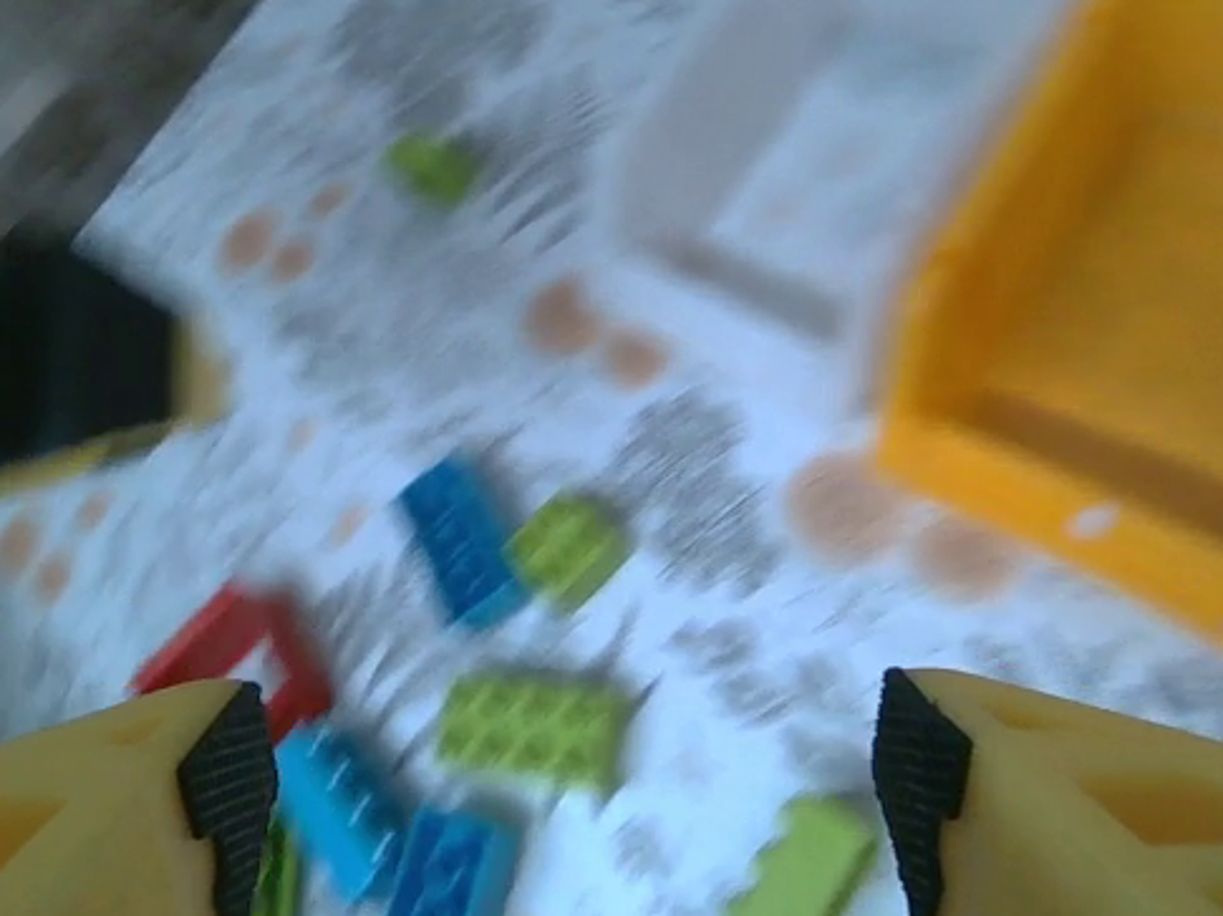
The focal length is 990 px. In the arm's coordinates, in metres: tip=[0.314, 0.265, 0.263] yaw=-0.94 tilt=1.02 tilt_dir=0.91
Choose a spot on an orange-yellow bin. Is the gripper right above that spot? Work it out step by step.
Orange-yellow bin: at (1128, 364)
Where the gripper would land: (924, 842)
Error right in the image ≈ 0.090 m
Error up in the image ≈ 0.136 m
Image right, in the arm's axes = (cos(yaw), sin(yaw)) = (cos(-0.94), sin(-0.94)) = (0.590, -0.808)
Image up, in the arm's axes = (-sin(yaw), cos(yaw)) = (0.808, 0.590)
Move = error right × image right + error up × image up = 0.090 × (0.590, -0.808) + 0.136 × (0.808, 0.590) = (0.163, 0.008) m
Goal = tip + move = (0.314, 0.265) + (0.163, 0.008) = (0.477, 0.273) m
Length of the move = √(0.163² + 0.008²) = 0.163 m
Lined up (within 0.02 m)? 0.163 ≥ 0.02, so no
